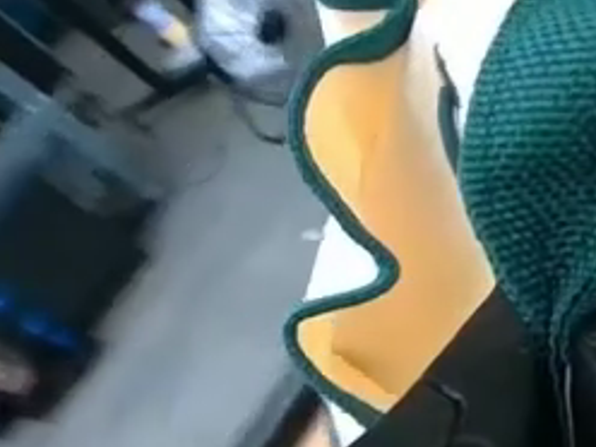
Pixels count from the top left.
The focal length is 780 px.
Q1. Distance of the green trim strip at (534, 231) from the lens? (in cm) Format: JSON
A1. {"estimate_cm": 9}

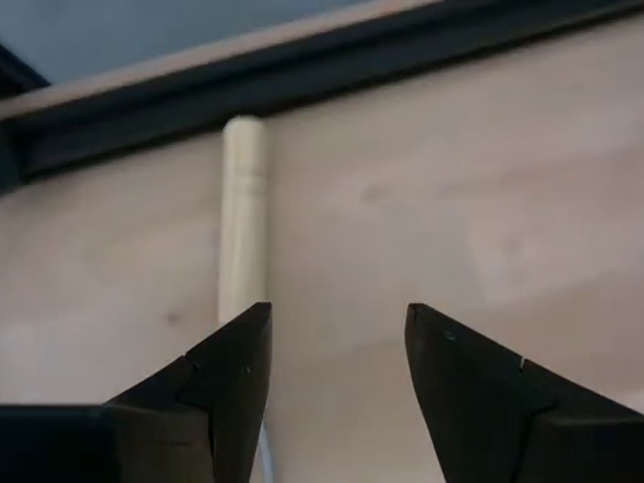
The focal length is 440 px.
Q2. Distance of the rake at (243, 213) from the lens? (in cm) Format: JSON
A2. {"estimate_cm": 16}

